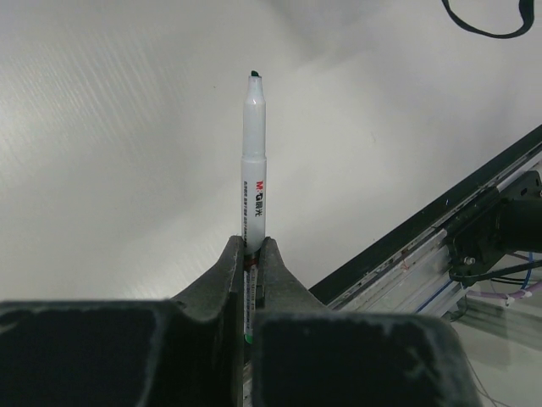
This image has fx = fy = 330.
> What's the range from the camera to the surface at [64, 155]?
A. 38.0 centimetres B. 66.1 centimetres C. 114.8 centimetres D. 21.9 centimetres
D
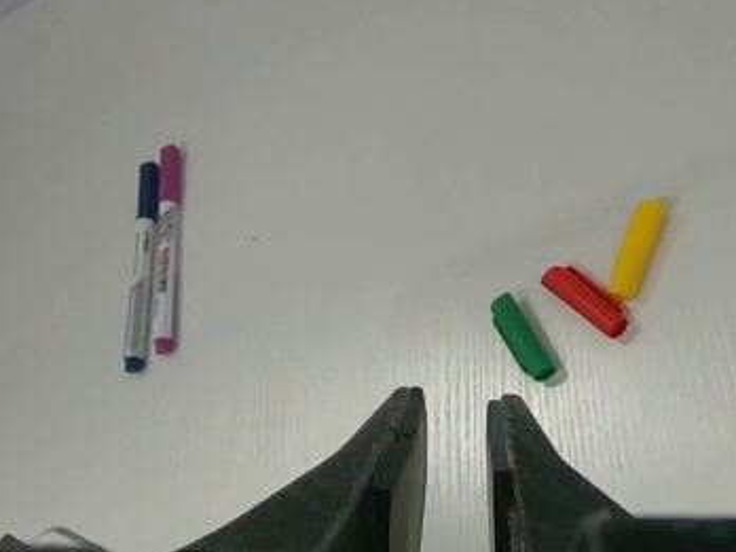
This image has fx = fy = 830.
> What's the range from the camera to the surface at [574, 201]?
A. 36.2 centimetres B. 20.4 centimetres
A
